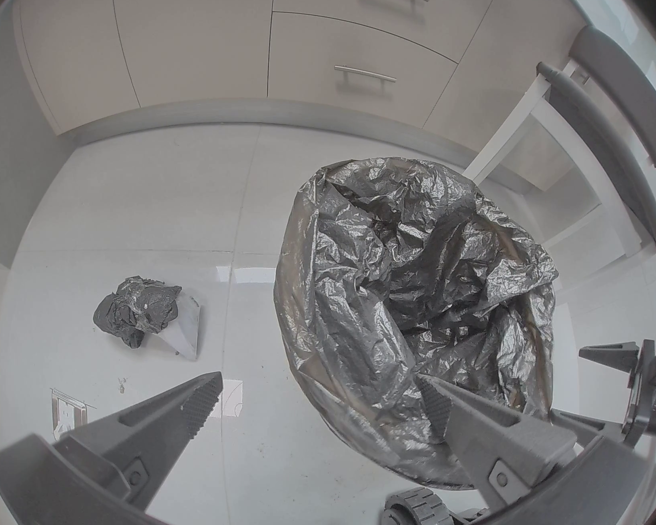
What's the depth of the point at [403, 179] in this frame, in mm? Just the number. 168
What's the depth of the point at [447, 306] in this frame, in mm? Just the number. 198
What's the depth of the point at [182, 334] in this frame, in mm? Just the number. 255
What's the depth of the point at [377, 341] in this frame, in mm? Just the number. 95
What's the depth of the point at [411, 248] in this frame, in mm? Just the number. 194
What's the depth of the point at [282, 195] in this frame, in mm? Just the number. 454
